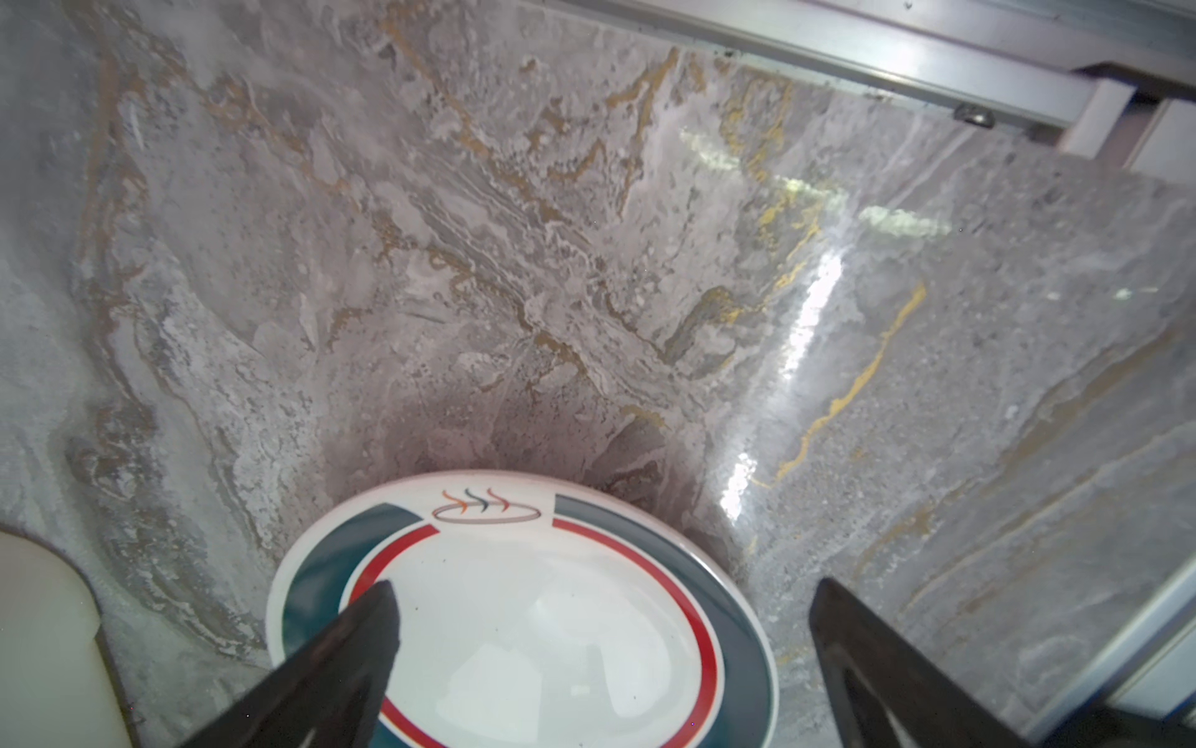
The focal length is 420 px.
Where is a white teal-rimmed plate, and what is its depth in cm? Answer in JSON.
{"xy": [579, 632], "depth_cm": 15.8}
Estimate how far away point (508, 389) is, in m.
0.129
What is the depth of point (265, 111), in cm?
10.6
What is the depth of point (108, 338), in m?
0.133
